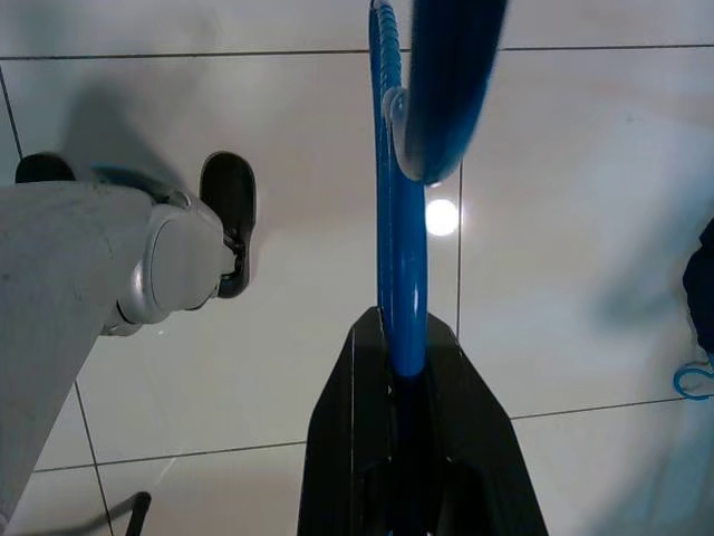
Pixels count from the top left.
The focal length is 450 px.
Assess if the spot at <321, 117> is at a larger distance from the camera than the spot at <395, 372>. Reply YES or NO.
YES

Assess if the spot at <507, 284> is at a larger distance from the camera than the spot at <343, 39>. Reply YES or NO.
YES

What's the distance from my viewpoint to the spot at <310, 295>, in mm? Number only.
637

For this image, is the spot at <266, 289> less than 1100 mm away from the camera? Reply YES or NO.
YES

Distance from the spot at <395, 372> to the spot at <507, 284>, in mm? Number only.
629

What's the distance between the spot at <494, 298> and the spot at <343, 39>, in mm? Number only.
413

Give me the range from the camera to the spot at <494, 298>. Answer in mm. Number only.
670

